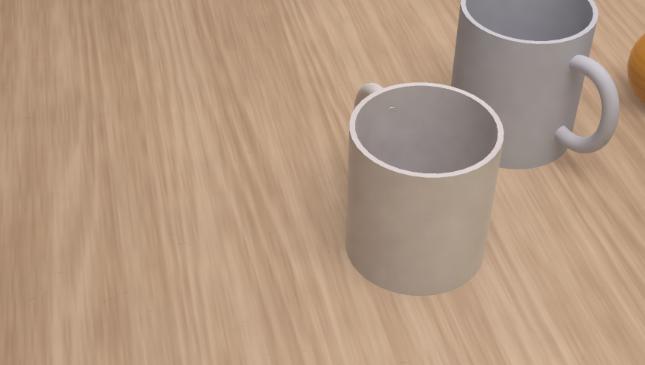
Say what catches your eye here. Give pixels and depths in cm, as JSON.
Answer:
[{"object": "mug", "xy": [419, 210], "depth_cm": 49.9}]

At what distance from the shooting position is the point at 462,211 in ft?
1.656

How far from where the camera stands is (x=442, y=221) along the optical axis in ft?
1.656

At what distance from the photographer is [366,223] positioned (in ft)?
1.718

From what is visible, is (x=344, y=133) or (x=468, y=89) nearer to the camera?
(x=468, y=89)

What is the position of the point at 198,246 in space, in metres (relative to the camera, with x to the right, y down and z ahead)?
(-0.072, 0.037, 0.568)

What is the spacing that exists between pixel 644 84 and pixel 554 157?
8.2 centimetres

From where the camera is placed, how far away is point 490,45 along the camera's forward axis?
1.878ft

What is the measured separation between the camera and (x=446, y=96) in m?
0.544

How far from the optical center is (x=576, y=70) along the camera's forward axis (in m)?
0.575

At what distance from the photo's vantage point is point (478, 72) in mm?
590

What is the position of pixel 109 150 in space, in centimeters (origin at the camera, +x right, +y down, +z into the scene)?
(-13.7, -2.0, 63.3)

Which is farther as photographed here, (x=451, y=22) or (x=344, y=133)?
(x=451, y=22)

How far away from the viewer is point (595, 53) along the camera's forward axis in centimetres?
72.2

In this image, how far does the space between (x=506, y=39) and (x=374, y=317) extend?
0.580 ft

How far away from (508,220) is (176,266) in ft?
0.649

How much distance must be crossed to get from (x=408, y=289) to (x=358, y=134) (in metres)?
0.089

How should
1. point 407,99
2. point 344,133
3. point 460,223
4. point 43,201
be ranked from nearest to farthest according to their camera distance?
point 460,223 < point 407,99 < point 43,201 < point 344,133
